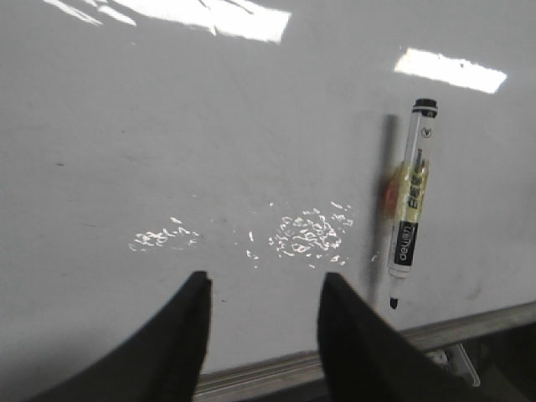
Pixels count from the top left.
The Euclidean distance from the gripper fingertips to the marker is 17.7 centimetres.
